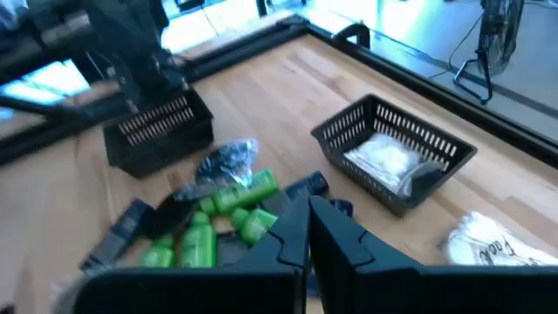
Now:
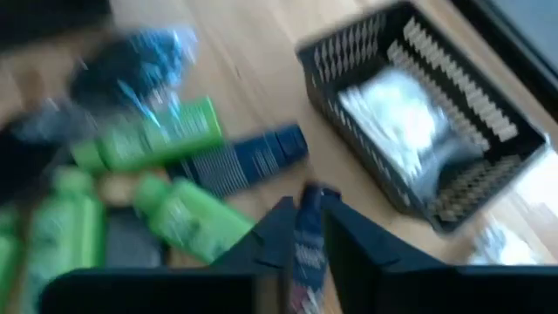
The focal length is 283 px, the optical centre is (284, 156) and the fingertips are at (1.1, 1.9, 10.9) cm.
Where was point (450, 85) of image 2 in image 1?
[415, 135]
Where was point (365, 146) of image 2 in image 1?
[363, 176]
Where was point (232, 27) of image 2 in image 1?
[277, 132]
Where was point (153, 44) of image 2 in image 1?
[236, 148]
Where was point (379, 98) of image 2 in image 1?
[367, 149]
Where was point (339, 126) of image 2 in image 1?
[345, 169]
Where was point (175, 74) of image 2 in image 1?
[248, 159]
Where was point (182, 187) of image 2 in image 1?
[256, 212]
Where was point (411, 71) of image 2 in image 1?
[389, 133]
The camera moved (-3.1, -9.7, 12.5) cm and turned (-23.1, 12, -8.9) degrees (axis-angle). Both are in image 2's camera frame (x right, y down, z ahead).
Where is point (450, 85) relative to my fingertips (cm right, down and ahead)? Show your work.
Match in image 1: (415, 135)
Lens distortion: small
With the camera's turn undone = (415, 135) rotated by (23.1, -12, 8.9) degrees = (368, 34)
Shift in x = 368 - 450 = -82 px
Pixels from centre = 368 - 284 = 84 px
Depth = (focal length * move right - pixels from centre * move ahead) / shift = (283 * (-3.1) - 84 * 12.5) / (-82) = (-877.3 - 1050) / (-82) = -1927.3 / (-82) = 23.5 cm
Right of the camera = (x - centre x) * depth / focal length = (450 - 284) * 23.5 / 283 = 13.8 cm
Down from the camera = (y - centre y) * depth / focal length = (85 - 156) * 23.5 / 283 = -5.9 cm
From the fingertips = (right, down, depth) - fingertips = (13.8, -5.9, 23.5) - (1.1, 1.9, 10.9) = (12.7, -7.8, 12.6) cm
If I closed now, would that point be between the fingertips? no
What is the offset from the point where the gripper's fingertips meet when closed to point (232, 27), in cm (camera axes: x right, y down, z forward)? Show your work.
Match in image 1: (277, 132)
Lens distortion: small
With the camera's turn undone = (277, 132) rotated by (23.1, -12, 8.9) degrees = (225, -3)
Shift in y = -3 - 27 = -30 px
Pixels from centre = -3 - 156 = -159 px
Depth = (focal length * move down - pixels from centre * move ahead) / shift = (283 * (-9.7) - (-159) * 12.5) / (-30) = (-2745.1 - (-1987.5)) / (-30) = -757.6 / (-30) = 25.3 cm
Right of the camera = (x - centre x) * depth / focal length = (232 - 284) * 25.3 / 283 = -4.6 cm
Down from the camera = (y - centre y) * depth / focal length = (27 - 156) * 25.3 / 283 = -11.5 cm
From the fingertips = (right, down, depth) - fingertips = (-4.6, -11.5, 25.3) - (1.1, 1.9, 10.9) = (-5.7, -13.4, 14.4) cm
If I closed now, would that point be between the fingertips? no
